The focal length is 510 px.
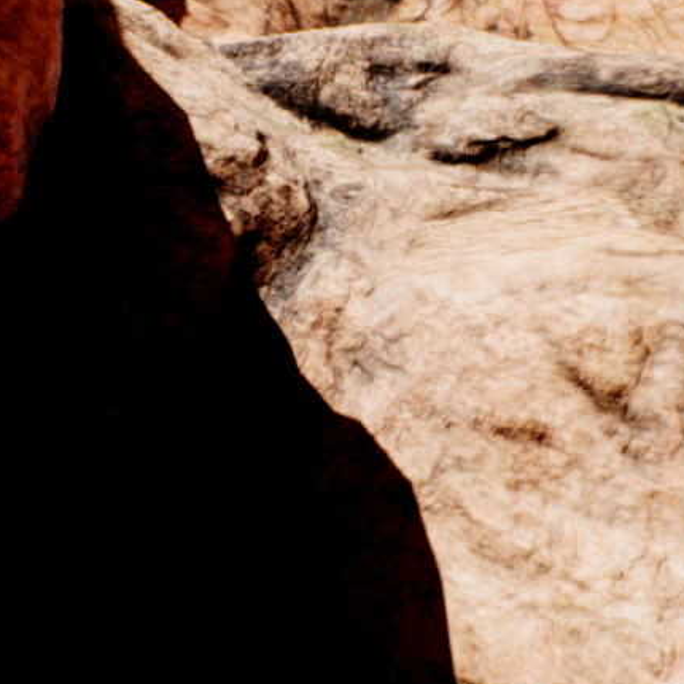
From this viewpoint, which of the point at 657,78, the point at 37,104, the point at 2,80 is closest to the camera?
the point at 2,80

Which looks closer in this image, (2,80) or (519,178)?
(2,80)

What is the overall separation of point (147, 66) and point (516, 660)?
5.30 m

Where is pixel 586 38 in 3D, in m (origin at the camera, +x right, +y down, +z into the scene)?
(5.21, -6.46, 9.98)

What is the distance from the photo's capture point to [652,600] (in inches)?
102

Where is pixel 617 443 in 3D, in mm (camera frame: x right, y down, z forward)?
(1478, 517, 2796)

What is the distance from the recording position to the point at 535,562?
289cm

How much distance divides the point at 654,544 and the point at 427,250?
2.44 metres

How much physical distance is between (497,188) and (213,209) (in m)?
2.46

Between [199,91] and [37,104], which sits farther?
[199,91]

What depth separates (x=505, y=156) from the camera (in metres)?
4.40

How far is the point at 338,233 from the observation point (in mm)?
4534

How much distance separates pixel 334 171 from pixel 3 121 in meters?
2.92

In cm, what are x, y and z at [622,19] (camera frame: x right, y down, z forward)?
(617, -707, 1022)

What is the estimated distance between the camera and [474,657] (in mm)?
2984

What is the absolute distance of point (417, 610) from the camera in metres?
3.23

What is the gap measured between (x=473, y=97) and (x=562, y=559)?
13.2 ft

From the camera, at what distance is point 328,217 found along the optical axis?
4.58 m

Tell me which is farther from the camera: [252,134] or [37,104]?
[252,134]

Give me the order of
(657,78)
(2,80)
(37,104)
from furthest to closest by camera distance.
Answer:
(657,78), (37,104), (2,80)

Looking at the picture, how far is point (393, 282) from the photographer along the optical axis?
4.07 meters

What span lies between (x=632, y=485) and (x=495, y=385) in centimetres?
83

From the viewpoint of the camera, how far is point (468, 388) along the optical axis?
10.6ft
